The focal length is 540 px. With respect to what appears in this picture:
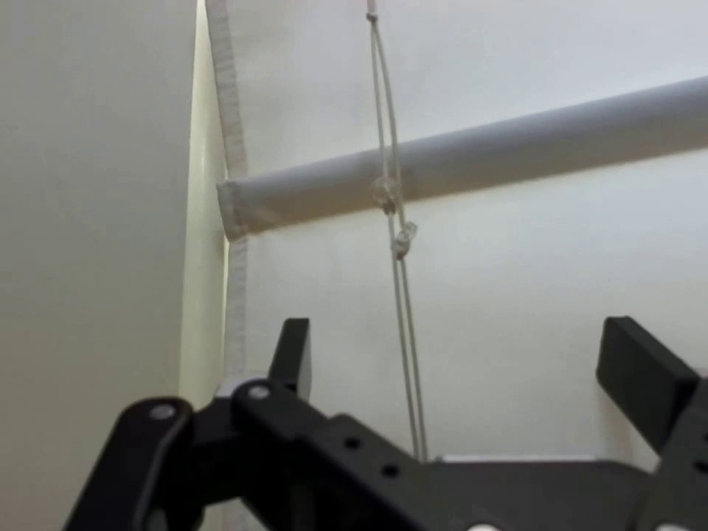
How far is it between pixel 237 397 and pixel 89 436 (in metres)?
0.118

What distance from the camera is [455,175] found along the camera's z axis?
227 millimetres

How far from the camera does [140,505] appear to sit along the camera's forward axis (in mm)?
83

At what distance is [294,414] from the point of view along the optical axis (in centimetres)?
10.6

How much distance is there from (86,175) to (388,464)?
21.0cm

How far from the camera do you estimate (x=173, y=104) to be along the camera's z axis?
0.243m

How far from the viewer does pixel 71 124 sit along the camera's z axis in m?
0.252

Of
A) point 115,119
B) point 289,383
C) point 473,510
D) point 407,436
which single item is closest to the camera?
point 473,510

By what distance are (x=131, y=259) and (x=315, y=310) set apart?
7.7 centimetres

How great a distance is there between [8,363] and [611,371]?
0.220 metres

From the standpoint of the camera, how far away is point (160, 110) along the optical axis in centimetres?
24.4

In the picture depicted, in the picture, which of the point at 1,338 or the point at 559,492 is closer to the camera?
the point at 559,492

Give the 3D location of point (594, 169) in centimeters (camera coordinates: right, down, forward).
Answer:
(9.6, -3.8, 21.6)

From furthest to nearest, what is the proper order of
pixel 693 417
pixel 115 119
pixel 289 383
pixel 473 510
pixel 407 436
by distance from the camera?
pixel 115 119 → pixel 407 436 → pixel 289 383 → pixel 693 417 → pixel 473 510

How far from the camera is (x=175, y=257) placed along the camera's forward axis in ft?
0.709

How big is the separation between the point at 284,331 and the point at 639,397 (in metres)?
0.094

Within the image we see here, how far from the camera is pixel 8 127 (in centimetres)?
26.2

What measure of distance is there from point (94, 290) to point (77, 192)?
0.049m

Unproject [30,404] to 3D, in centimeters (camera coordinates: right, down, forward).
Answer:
(-12.4, 5.3, 20.9)

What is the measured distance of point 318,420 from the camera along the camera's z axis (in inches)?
3.91

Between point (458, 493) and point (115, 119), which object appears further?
point (115, 119)

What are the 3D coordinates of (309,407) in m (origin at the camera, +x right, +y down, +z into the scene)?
(-0.009, 0.029, 0.110)

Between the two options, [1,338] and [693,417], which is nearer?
[693,417]
